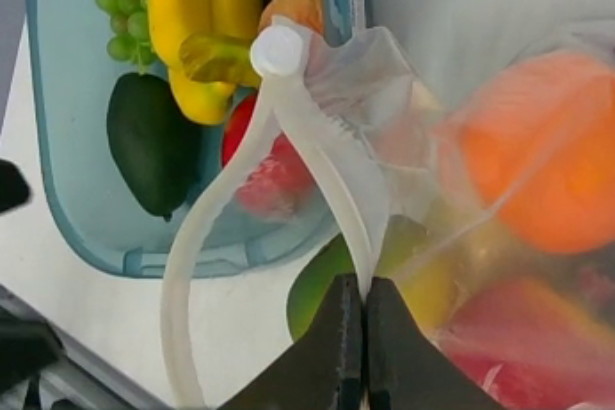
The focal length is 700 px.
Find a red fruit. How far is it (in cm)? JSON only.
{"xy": [281, 185], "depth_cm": 38.4}
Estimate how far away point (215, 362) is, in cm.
50.3
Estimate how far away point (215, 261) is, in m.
0.395
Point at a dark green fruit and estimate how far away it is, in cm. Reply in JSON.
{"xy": [155, 142], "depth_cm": 46.8}
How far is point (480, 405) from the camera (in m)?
0.082
